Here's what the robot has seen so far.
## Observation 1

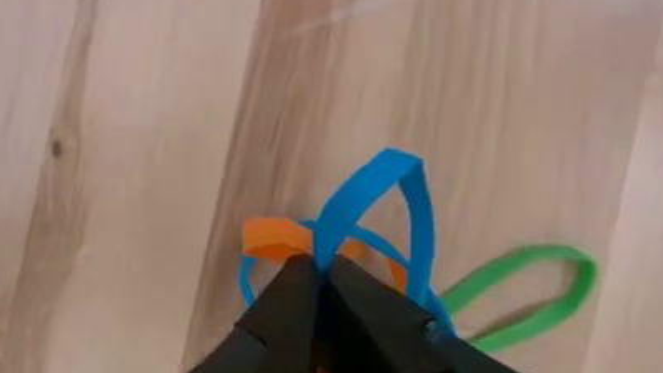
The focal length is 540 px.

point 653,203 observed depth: 208 millimetres
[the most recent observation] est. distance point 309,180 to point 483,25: 75 millimetres
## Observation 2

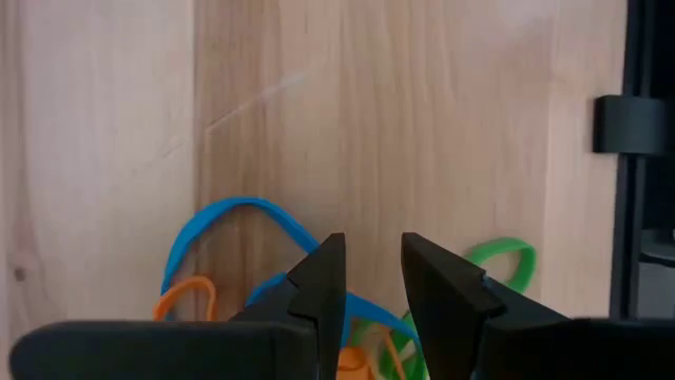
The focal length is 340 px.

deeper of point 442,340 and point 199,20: point 199,20
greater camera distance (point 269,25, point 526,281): point 526,281
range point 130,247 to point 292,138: 59 millimetres
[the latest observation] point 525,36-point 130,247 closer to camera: point 130,247
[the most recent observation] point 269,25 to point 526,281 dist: 138 millimetres
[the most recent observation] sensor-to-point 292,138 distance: 112 millimetres
